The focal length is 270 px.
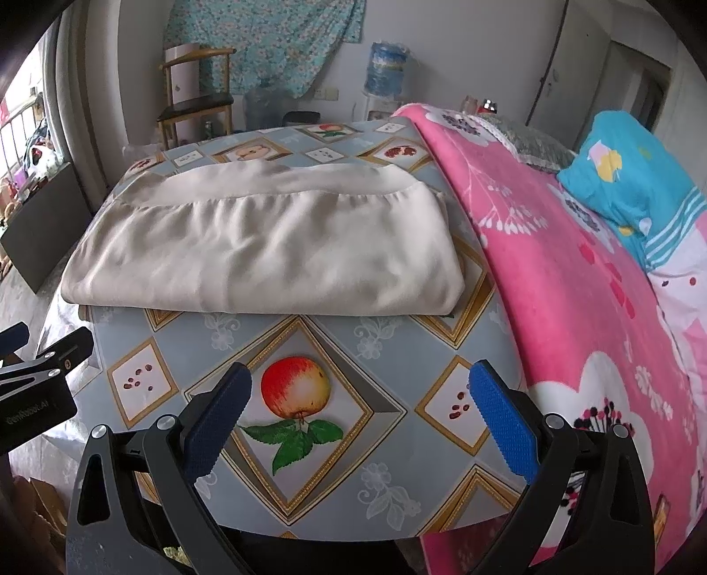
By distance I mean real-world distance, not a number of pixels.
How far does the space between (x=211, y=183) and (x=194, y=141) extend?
5.341 ft

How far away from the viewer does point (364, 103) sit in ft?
4.989

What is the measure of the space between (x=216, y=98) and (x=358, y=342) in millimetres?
1507

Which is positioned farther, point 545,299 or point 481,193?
point 481,193

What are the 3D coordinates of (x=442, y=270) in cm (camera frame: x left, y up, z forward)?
(-8.4, 2.1, 26.8)

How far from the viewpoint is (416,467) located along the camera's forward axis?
17.9cm

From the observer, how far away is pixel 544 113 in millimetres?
1544

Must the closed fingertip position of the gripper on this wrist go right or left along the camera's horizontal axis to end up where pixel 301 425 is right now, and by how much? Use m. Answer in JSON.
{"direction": "left", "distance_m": 0.045}

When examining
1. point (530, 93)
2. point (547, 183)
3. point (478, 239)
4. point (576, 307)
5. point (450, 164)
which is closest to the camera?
point (576, 307)

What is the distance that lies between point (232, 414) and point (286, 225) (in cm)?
23.0

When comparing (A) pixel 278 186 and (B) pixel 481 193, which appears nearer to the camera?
(A) pixel 278 186

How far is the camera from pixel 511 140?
59.9cm

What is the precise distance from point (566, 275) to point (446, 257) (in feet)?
0.684

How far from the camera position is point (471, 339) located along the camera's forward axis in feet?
0.823

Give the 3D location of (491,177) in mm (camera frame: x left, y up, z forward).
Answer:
(-254, 221, 450)

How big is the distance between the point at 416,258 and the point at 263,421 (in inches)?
8.35

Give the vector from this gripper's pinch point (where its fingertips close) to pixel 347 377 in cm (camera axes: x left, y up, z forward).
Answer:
(1.1, -3.3, 8.8)

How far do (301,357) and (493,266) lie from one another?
269 mm

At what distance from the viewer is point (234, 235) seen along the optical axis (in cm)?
27.0

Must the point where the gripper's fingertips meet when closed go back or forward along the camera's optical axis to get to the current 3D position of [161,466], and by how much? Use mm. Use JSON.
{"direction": "back", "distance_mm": 84}

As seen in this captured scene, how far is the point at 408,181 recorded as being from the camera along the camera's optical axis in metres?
0.370

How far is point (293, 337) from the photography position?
23.3cm

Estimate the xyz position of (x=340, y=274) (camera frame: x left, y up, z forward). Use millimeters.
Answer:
(17, 16, 251)

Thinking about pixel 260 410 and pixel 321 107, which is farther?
pixel 321 107

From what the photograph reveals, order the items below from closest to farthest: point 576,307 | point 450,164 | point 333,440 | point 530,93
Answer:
point 333,440 → point 576,307 → point 450,164 → point 530,93

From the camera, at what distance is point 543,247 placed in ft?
1.100

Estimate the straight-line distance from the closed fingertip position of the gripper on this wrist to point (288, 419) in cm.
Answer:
10.2
